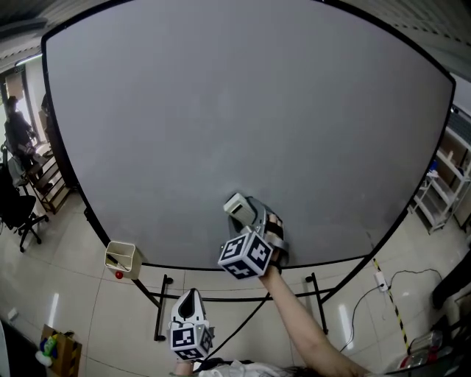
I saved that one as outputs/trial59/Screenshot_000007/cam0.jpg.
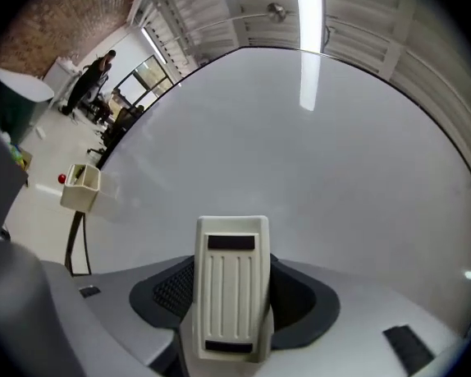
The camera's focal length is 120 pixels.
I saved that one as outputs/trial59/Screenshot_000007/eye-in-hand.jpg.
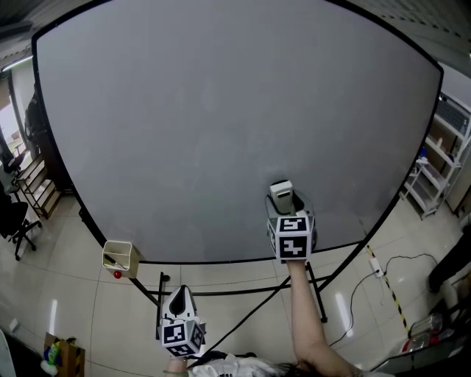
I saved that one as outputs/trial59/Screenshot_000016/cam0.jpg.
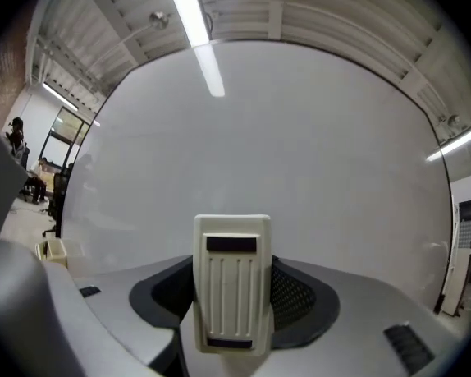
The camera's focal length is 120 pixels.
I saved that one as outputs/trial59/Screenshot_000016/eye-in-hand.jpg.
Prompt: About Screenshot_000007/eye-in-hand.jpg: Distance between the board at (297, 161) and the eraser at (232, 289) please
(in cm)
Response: That's roughly 12.4 cm.

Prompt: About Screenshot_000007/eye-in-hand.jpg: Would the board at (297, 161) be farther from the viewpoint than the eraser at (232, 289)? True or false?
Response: true

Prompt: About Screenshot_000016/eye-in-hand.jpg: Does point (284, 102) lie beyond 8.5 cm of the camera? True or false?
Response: true

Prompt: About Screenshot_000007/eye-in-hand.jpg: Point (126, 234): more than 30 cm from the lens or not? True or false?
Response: false

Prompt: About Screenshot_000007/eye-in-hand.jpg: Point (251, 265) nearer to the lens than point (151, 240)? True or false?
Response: true

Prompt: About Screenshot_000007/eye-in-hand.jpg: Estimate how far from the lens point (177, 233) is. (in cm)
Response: It's 12.5 cm away.

